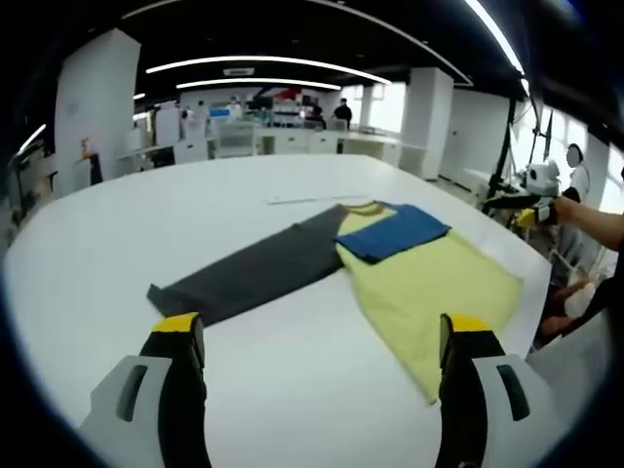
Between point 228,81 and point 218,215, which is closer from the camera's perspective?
point 218,215

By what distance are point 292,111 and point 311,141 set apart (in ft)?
11.909

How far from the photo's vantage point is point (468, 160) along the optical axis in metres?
3.646

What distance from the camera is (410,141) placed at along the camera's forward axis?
12.841 ft

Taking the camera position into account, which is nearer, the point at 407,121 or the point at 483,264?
the point at 483,264

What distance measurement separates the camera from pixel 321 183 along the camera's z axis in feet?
2.149

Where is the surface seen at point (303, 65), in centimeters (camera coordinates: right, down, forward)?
(-47.3, -454.7, 441.0)

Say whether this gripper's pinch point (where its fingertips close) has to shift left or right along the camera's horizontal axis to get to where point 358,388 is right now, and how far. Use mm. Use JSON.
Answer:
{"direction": "right", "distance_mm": 38}

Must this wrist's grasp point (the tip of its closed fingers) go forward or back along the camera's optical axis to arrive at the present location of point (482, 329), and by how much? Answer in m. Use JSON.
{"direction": "back", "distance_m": 0.057}

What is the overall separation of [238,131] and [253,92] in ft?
14.466

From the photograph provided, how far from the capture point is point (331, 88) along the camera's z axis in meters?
5.665

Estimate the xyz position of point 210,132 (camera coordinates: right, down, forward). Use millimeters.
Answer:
(-1257, -1109, 1922)

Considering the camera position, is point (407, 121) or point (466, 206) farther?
point (407, 121)

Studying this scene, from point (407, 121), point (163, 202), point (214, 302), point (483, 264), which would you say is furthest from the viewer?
point (407, 121)

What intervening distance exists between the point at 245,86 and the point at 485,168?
22.022 feet

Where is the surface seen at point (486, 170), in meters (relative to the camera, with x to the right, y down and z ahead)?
(3.591, -1.296, 3.297)

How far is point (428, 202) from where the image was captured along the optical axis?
621mm

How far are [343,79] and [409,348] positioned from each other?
6.944 metres

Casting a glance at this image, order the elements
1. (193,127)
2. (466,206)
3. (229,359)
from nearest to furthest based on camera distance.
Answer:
(229,359), (466,206), (193,127)

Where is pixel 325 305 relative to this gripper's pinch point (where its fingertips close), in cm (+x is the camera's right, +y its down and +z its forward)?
(0.8, 4.3, 12.0)

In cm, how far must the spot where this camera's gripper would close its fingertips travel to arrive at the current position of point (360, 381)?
11.0

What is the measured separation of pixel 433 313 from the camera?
231 millimetres

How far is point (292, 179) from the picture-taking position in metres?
0.677

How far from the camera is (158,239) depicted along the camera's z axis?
31.7 centimetres

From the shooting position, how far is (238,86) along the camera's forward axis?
4731 mm

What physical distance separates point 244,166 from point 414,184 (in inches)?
28.29

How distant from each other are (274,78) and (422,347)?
264.17 inches
